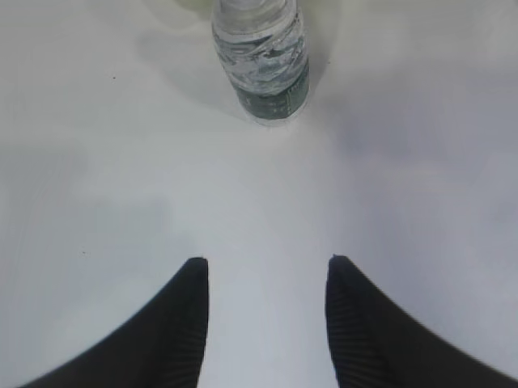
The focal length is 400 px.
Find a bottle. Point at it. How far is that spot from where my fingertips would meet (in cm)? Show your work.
Where the fingertips would meet: at (267, 285), depth ~ 12.0 cm
Bottle: at (260, 40), depth ~ 21.8 cm
Forward = object depth - fingertip depth = 21.8 - 12.0 = 9.8 cm
Right of the fingertips ~ -0.2 cm
Down from the fingertips ~ -10.9 cm
Straight-line distance = sqrt(forward**2 + right**2 + down**2) = sqrt(9.8**2 + (-0.2)**2 + (-10.9)**2) = 14.7 cm
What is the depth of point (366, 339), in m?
0.083
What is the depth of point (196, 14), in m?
0.378
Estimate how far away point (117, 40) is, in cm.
38.4
